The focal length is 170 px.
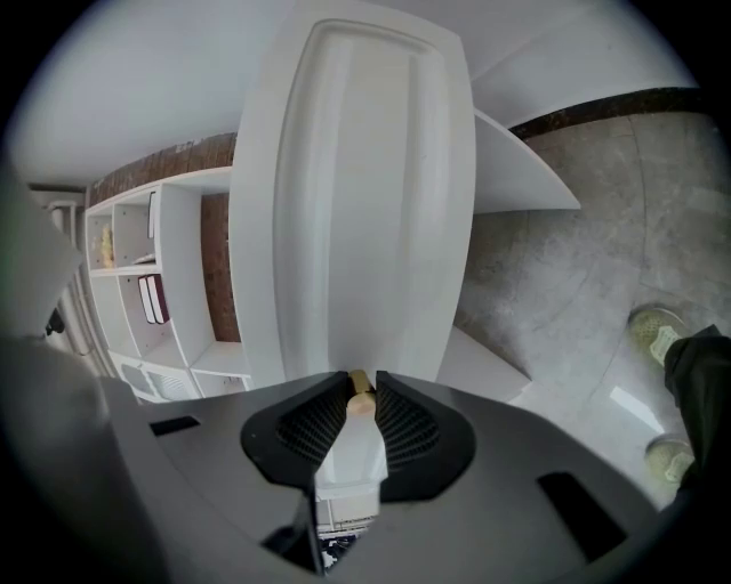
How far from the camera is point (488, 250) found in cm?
67.1

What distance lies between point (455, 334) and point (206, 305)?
3.967 ft

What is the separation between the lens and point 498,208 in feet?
1.79

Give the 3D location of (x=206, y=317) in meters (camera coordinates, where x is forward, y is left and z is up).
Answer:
(0.638, 0.751, -0.127)

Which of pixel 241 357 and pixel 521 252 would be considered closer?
pixel 521 252

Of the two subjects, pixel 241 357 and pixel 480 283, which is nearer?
pixel 241 357

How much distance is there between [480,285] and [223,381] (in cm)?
136.9

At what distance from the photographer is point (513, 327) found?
1.820 ft

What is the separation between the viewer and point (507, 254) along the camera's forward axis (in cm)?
58.0

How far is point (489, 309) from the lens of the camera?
0.67 metres

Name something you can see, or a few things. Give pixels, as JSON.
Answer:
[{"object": "small brass knob", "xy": [361, 383]}]

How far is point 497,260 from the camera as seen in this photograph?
63.0 cm

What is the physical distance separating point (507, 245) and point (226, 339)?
1.42 m

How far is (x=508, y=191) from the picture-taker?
39.2 centimetres

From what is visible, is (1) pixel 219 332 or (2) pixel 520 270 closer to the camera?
(2) pixel 520 270

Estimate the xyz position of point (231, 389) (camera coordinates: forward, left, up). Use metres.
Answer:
(0.709, 0.718, -0.528)

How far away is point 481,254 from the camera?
709mm

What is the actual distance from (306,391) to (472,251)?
35.90 inches
